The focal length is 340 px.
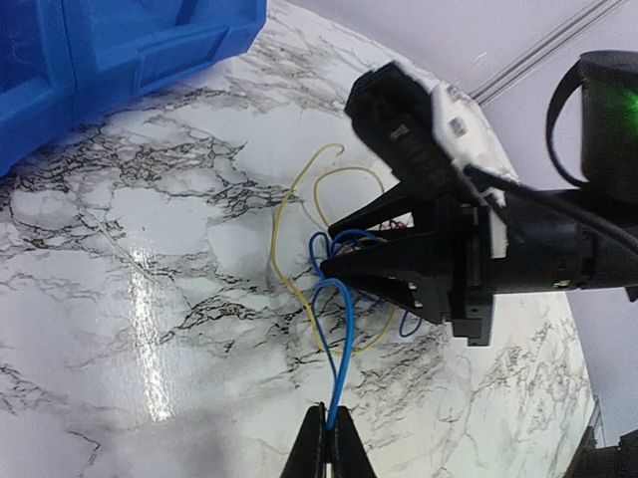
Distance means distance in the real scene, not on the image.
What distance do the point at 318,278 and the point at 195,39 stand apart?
16.9 cm

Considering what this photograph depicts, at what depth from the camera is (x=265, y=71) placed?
27.2cm

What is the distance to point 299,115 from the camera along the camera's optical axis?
10.72 inches

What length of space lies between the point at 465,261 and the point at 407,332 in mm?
104

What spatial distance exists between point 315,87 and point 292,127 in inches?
3.03

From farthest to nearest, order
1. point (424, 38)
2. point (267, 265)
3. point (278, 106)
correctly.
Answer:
point (424, 38) > point (278, 106) > point (267, 265)

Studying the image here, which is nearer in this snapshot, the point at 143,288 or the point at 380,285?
the point at 143,288

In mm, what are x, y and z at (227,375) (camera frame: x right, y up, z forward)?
(-49, -65, 156)

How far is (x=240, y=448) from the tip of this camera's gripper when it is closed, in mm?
80

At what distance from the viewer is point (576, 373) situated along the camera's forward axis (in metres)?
0.433

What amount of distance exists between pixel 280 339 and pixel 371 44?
1.500 ft

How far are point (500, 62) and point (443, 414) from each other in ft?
2.353

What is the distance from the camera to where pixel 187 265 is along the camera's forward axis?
167 millimetres

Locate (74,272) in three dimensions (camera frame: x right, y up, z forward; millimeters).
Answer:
(-120, -13, 130)

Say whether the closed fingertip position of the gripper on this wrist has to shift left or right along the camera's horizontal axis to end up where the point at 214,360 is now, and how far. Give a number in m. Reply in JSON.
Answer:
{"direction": "left", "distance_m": 0.056}

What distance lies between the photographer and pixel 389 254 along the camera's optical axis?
0.551ft

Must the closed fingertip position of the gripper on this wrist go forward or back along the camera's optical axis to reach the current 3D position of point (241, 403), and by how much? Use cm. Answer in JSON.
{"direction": "forward", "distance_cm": 6.0}

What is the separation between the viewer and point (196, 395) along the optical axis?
0.467ft

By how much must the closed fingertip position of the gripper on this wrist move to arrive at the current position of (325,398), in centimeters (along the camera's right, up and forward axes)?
(-0.1, -3.5, 8.7)

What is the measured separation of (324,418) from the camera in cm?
8.3

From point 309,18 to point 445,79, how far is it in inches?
14.98

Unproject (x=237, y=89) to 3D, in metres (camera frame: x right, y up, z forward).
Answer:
(-0.070, 0.125, 0.243)

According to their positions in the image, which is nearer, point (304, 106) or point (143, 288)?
point (143, 288)

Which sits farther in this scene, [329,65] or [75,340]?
[329,65]

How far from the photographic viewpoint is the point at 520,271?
147 millimetres

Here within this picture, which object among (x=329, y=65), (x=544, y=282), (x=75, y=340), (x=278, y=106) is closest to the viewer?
(x=75, y=340)

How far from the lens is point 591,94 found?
100mm
